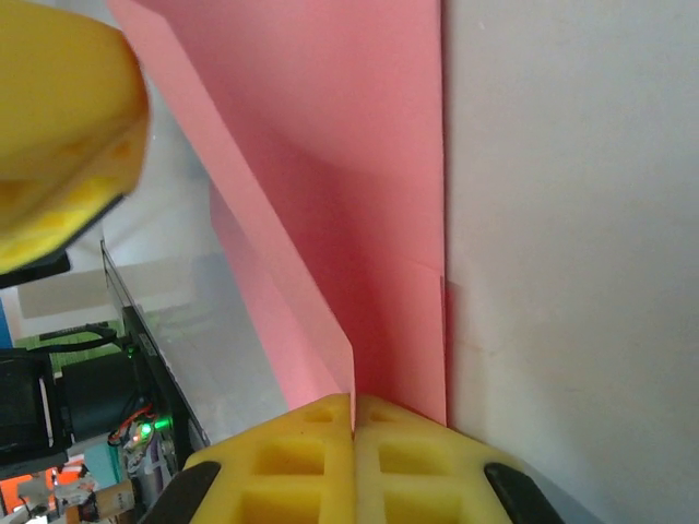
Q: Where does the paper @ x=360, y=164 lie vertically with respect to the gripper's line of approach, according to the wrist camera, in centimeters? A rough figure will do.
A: up 5 cm
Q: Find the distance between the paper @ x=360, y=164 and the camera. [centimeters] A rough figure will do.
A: 9 cm
